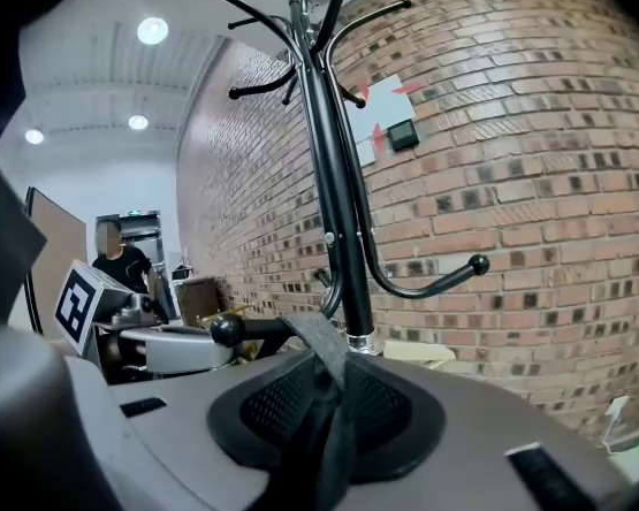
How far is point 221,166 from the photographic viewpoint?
144.6 centimetres

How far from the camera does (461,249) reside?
388mm

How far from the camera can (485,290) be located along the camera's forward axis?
1.140 ft

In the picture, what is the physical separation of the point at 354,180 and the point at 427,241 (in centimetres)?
40.1

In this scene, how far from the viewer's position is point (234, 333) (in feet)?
0.299

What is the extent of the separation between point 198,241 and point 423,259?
2825 mm

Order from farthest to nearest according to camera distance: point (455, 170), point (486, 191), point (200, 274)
point (200, 274)
point (455, 170)
point (486, 191)

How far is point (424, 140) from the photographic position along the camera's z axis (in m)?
0.411

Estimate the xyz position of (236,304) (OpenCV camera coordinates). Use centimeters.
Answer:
(-78.5, 44.9, 153.5)

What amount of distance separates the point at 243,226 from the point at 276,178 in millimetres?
498

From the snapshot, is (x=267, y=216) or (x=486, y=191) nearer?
(x=486, y=191)

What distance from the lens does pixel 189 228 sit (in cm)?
283.9

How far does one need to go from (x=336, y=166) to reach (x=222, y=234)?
165.3 centimetres

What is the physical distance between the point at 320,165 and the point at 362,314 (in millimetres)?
155

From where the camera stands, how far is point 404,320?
52.3 centimetres

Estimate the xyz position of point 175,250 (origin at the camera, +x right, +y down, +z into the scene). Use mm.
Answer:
(-3525, -172, 3671)

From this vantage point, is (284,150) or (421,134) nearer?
(421,134)

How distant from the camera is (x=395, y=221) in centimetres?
51.4

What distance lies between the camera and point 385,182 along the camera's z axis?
1.696ft

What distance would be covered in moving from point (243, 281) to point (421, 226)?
1292 millimetres

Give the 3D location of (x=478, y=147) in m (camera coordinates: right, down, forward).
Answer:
(0.410, -0.297, 0.315)

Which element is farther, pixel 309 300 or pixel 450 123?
pixel 309 300

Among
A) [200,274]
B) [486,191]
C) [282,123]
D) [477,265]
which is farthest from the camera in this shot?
[200,274]
